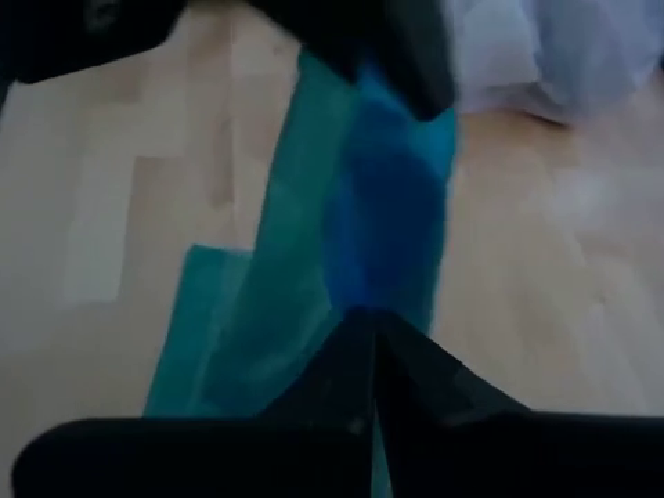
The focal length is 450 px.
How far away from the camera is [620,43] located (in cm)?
45.3

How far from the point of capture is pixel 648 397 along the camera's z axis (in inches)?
14.05

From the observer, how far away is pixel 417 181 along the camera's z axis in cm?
11.9

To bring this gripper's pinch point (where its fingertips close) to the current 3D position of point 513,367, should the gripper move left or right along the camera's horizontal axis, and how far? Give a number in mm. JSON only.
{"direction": "right", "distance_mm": 138}

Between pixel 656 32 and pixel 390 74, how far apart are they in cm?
52.3

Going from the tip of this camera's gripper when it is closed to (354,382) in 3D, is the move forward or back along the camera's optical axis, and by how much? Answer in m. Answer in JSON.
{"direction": "back", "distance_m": 0.041}

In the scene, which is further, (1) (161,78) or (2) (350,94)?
(1) (161,78)

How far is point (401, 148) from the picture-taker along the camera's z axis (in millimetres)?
116

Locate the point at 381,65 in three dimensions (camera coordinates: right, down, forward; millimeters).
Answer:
(12, -45, 110)

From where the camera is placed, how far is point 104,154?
41.6 cm

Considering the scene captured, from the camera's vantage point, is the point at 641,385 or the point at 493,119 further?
the point at 493,119

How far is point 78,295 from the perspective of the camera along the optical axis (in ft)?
1.12

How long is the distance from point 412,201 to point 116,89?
0.45 metres

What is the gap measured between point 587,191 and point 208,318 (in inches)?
15.54

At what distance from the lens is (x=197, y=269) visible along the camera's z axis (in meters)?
0.36

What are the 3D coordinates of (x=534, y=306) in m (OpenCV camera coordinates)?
(0.178, 0.051, 0.390)

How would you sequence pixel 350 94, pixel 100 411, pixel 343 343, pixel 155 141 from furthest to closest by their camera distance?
pixel 155 141 → pixel 100 411 → pixel 350 94 → pixel 343 343

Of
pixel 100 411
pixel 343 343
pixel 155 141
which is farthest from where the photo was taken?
pixel 155 141

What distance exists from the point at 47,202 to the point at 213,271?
0.525ft

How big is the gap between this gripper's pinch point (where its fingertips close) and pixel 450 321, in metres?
0.29

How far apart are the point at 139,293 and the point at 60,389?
8.4cm

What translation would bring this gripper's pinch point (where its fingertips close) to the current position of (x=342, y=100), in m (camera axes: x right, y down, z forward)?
(-0.008, -0.059, 0.010)

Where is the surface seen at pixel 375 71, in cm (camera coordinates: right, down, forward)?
(1.1, -4.4, 11.2)

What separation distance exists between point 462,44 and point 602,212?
8.60 inches

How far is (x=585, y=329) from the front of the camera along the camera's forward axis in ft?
1.26

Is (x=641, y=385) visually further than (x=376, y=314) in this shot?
Yes

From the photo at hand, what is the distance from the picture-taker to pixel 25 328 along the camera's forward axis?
0.33 metres
